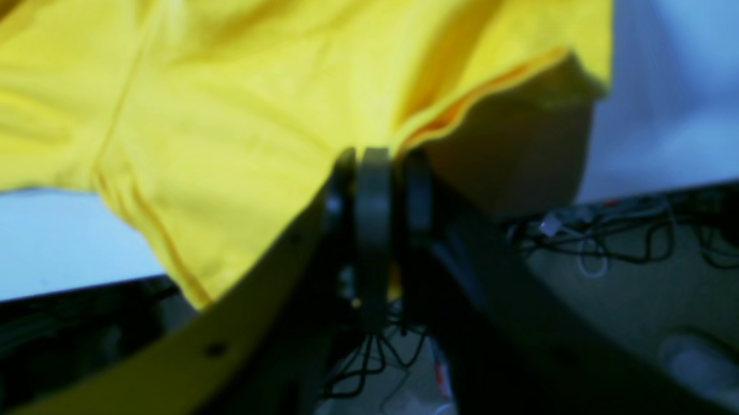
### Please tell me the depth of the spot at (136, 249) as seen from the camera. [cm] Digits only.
21.8

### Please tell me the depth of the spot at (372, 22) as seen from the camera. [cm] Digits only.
14.0

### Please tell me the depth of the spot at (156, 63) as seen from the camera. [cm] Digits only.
17.7

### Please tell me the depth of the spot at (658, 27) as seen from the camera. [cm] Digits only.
10.9

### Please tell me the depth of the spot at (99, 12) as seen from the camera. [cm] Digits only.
19.0

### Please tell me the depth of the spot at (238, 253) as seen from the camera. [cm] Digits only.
16.9

